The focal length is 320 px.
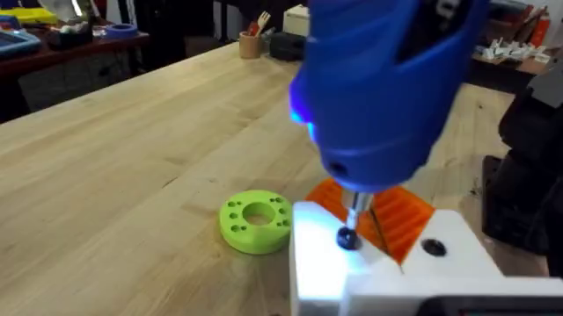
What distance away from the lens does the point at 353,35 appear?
0.098 m

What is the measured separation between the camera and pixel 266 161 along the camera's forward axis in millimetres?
487

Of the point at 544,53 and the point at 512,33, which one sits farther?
the point at 512,33

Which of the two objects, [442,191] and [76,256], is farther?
[442,191]

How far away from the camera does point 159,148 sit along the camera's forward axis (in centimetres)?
49.0

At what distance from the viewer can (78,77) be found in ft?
8.421

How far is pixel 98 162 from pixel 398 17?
0.462m

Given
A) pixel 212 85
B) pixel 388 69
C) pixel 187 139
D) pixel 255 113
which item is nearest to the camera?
pixel 388 69

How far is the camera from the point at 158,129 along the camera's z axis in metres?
0.535

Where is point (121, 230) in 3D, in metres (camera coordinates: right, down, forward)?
(-0.174, 0.077, 0.356)

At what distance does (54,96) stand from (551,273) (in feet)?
9.157

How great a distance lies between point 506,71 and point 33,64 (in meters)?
1.430

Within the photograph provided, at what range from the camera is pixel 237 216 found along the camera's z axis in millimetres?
362

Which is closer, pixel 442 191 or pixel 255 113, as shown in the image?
pixel 442 191

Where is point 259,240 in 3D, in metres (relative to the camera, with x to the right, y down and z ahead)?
(-0.021, 0.084, 0.337)

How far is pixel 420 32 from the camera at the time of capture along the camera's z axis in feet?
0.304

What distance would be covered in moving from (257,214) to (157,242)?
0.375 feet

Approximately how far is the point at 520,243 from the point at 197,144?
0.451 m

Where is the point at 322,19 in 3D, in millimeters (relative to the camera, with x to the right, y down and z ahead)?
(14, -46, 105)

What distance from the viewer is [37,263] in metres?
0.314

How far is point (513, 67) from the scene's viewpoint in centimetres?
98.5

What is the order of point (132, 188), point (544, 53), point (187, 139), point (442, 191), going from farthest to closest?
point (544, 53) > point (187, 139) > point (442, 191) > point (132, 188)

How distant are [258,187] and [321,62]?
338 millimetres
